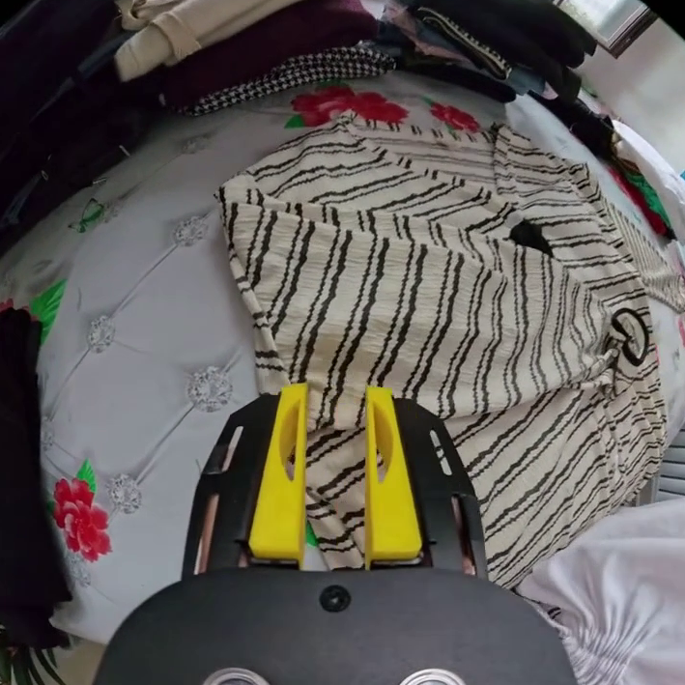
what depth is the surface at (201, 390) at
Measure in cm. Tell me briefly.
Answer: Somewhere near 17.2 cm.
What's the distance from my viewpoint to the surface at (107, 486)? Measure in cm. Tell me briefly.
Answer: I'd say 14.1 cm.
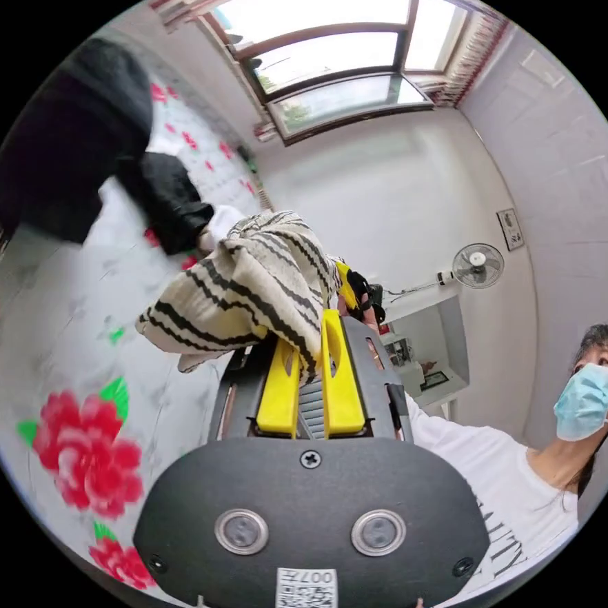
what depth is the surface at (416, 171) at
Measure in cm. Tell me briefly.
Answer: Somewhere near 117.9 cm.
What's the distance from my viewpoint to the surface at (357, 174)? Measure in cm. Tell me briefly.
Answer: I'd say 126.8 cm.
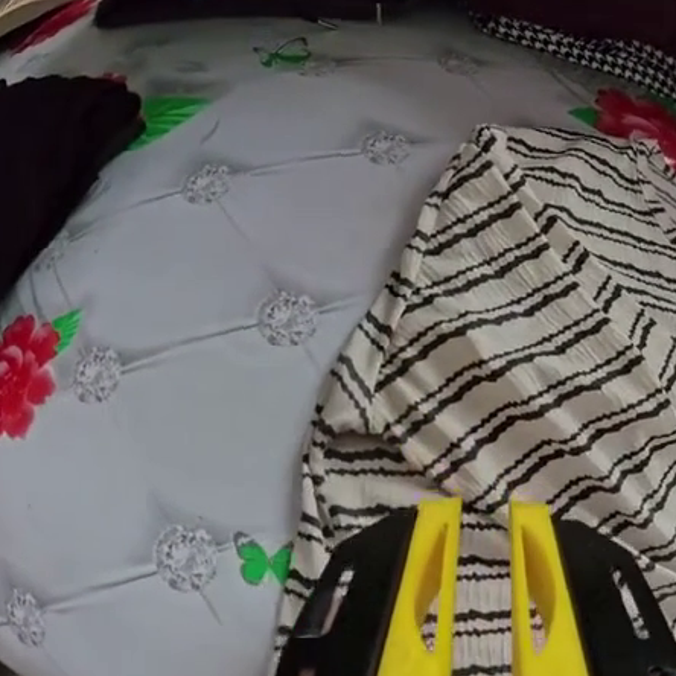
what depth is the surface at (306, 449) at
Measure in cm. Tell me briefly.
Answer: Somewhere near 20.6 cm.
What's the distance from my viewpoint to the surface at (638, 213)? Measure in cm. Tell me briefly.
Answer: I'd say 26.3 cm.
